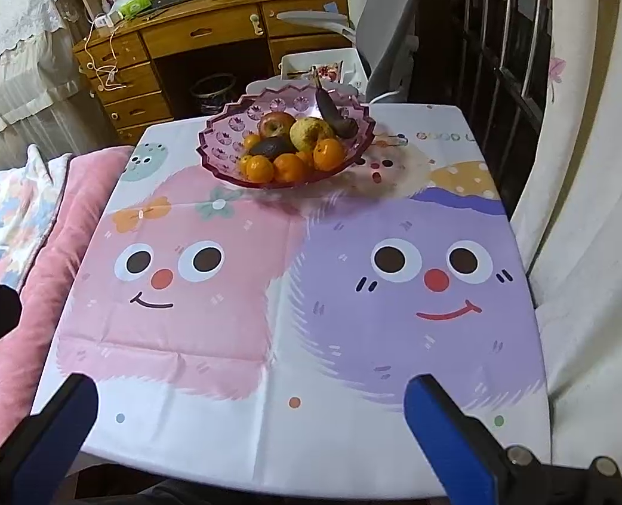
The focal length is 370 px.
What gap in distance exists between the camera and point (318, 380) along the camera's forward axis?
38.5 cm

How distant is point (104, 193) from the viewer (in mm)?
835

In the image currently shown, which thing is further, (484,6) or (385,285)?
(484,6)

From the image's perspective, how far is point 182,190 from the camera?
589mm

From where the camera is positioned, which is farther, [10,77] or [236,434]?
[10,77]

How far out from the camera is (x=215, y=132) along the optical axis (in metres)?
0.582

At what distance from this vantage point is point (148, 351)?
1.374 ft

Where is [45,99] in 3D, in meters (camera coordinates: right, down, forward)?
(-1.164, -0.728, 1.223)

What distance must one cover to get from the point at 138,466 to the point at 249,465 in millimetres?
134

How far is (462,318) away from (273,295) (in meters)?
0.238

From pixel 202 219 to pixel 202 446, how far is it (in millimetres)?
333

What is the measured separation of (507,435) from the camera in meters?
0.324

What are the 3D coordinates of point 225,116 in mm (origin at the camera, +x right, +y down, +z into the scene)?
(-144, -242, 601)

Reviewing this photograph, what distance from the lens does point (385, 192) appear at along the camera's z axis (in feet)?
1.773

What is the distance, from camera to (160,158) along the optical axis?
0.651m

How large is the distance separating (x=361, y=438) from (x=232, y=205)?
1.249 ft

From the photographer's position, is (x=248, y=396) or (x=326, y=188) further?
(x=326, y=188)

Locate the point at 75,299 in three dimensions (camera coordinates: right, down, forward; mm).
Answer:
(-360, 71, 475)

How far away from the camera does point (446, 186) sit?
0.539 m

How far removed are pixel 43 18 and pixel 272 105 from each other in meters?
1.395

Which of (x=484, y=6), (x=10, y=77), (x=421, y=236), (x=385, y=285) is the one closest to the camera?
(x=385, y=285)

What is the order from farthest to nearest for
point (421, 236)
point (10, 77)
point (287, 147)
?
point (10, 77), point (287, 147), point (421, 236)

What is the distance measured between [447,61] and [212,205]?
874 millimetres
